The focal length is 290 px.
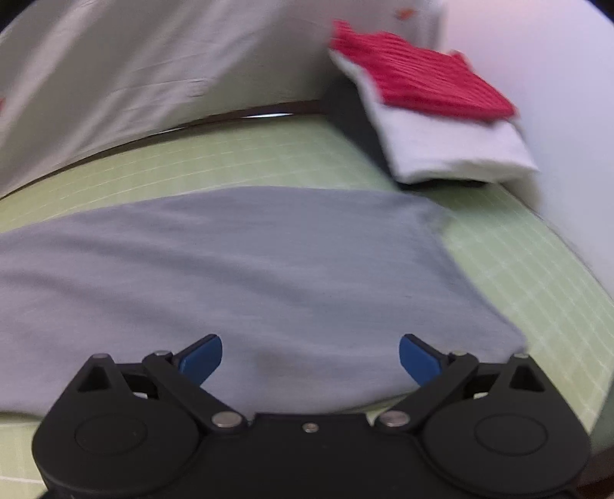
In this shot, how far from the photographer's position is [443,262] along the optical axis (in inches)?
9.60

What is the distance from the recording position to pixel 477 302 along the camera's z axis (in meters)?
0.214

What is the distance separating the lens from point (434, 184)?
0.378 meters

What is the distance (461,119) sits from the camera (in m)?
0.315

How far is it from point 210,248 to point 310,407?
15.2 centimetres

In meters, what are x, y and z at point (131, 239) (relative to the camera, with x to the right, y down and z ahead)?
(-0.169, -0.024, 0.227)

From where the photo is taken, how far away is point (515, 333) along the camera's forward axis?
191 mm

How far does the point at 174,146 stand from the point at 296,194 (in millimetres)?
267

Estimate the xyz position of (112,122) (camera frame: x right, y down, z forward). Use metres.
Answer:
(-0.342, -0.244, 0.352)

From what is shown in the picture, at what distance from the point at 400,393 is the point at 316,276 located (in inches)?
4.31

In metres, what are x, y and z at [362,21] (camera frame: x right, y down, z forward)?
(0.093, -0.455, 0.382)

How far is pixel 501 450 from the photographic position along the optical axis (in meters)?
0.038

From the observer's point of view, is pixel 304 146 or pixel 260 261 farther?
pixel 304 146

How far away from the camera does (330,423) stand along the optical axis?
0.179 feet

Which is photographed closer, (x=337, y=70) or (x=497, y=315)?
(x=497, y=315)

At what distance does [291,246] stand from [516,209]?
1.263ft

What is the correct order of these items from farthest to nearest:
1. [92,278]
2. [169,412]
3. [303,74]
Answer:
[303,74], [92,278], [169,412]

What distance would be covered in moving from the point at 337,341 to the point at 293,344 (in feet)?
0.097

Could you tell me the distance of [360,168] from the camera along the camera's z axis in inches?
15.05

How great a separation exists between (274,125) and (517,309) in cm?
47.9

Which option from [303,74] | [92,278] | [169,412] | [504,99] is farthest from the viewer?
[303,74]

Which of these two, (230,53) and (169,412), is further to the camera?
(230,53)

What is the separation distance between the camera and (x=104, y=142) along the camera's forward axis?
1.192 ft
